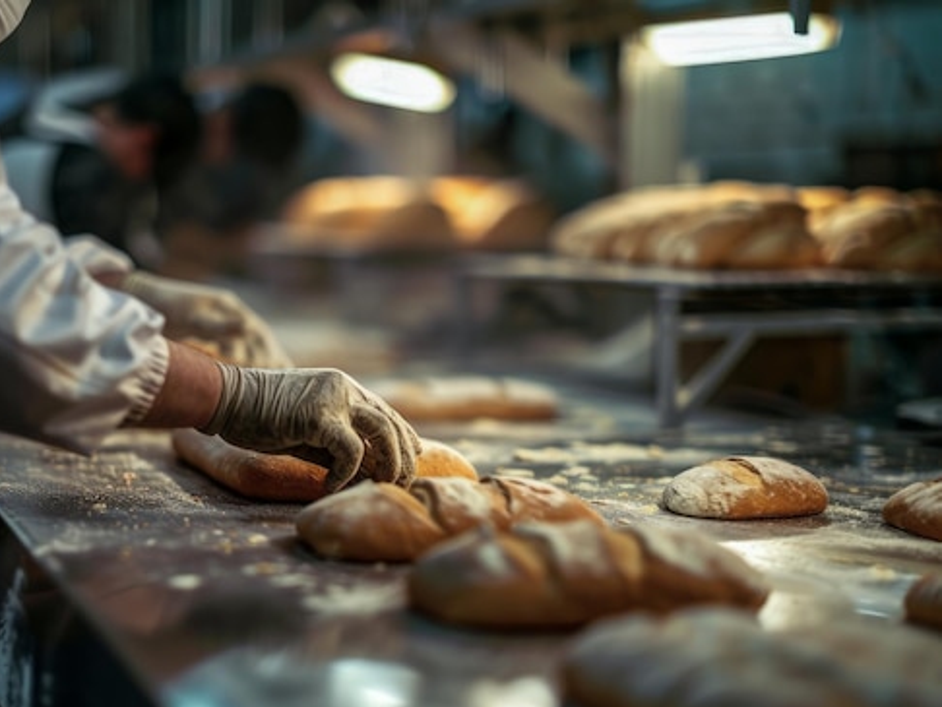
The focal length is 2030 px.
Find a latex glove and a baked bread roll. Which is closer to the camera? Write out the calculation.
Latex glove: pixel (316, 423), depth ≈ 155.7 cm
Baked bread roll: pixel (574, 576), depth ≈ 138.0 cm
Compare the depths: 138.0 < 155.7
Closer: baked bread roll
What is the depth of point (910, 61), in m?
2.23
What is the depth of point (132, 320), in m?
1.48
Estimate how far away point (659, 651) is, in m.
1.28
